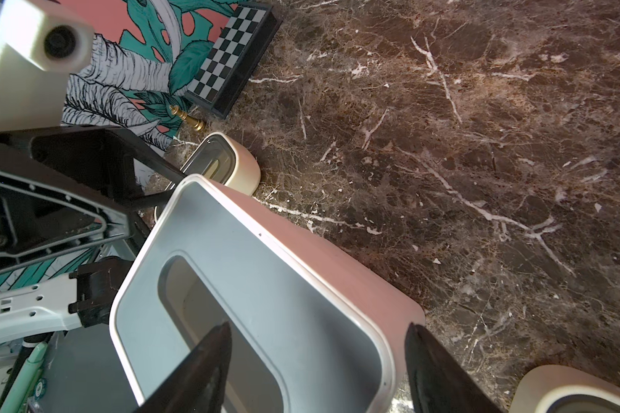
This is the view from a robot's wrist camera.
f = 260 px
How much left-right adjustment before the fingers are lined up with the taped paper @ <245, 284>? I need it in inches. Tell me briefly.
I can't tell, because I don't see any taped paper.
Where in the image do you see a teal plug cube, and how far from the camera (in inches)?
There isn't a teal plug cube in this view.
